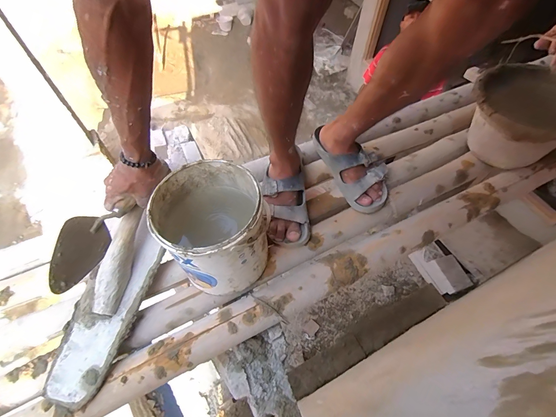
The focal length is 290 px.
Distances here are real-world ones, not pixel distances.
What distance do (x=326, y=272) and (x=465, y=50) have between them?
1.389 feet

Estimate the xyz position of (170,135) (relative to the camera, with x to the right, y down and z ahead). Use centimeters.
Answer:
(-31.5, -21.6, 85.8)

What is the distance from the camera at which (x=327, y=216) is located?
69.8 centimetres

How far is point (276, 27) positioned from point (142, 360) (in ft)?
1.850

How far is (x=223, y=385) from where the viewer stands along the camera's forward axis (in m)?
2.355

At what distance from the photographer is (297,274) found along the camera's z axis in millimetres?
599

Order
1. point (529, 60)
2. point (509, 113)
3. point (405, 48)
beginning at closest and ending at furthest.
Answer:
point (405, 48) → point (509, 113) → point (529, 60)

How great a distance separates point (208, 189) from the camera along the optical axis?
576 millimetres

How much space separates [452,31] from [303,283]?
46.6 centimetres

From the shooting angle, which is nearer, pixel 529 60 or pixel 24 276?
pixel 24 276

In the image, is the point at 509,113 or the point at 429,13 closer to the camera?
the point at 429,13

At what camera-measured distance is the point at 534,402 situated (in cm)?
34.9

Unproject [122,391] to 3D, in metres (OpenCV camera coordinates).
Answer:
(-0.265, 0.313, 0.497)

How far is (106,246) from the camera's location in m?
0.543

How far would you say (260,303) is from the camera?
0.560 m

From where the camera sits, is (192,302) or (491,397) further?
(192,302)

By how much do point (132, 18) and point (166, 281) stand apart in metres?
0.459

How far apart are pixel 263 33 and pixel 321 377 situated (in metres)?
2.389

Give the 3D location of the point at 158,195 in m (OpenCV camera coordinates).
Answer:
(-0.200, -0.022, 0.488)

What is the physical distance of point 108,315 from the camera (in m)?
0.525

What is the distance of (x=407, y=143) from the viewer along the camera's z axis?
0.819 m

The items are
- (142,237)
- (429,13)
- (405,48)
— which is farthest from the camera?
(142,237)

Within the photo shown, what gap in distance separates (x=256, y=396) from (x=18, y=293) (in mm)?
519
